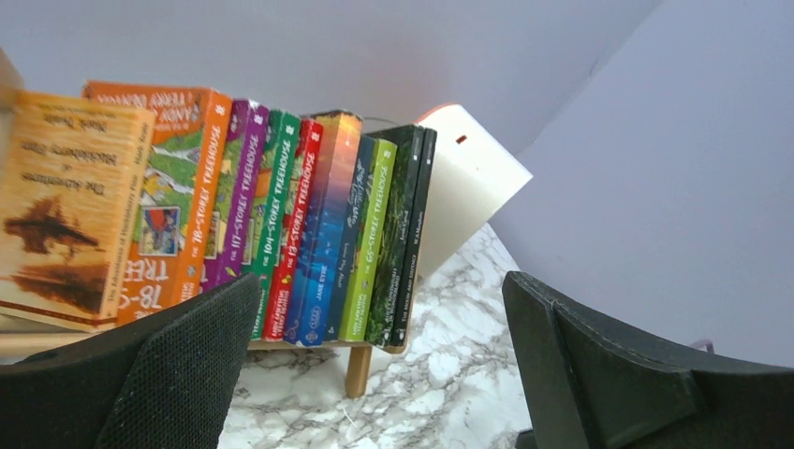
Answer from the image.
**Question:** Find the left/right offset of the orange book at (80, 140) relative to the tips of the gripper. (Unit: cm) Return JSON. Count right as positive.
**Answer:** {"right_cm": -23.9}

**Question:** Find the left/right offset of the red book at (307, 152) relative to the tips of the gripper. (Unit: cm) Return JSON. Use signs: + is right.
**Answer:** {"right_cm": -7.3}

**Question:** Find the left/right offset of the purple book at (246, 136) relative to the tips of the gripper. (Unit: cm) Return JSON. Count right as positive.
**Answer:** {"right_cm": -11.6}

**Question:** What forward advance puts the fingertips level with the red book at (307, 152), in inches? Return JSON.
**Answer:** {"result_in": 7.9}

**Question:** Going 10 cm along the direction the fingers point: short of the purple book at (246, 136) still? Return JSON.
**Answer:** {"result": true}

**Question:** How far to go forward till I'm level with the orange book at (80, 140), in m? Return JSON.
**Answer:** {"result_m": 0.173}

